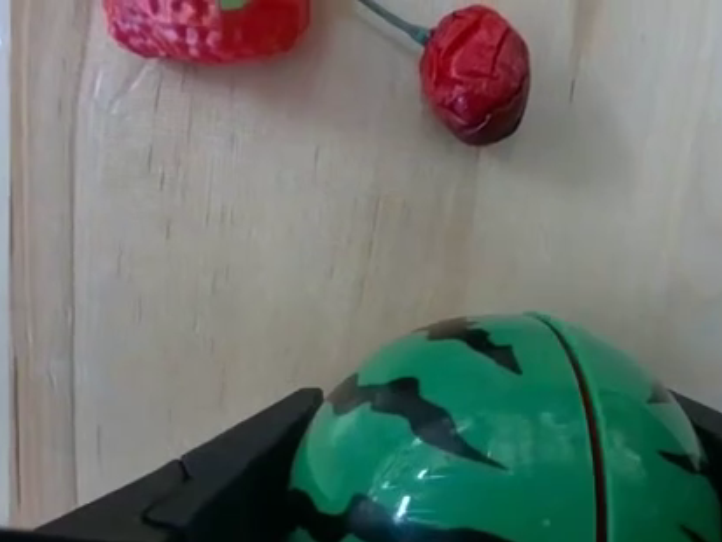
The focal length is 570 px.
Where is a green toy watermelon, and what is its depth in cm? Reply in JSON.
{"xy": [502, 499], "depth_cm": 6.2}
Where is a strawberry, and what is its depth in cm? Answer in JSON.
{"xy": [200, 32], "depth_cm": 8.5}
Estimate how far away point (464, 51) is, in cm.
8.8
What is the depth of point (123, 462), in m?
0.11
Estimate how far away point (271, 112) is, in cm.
10.3
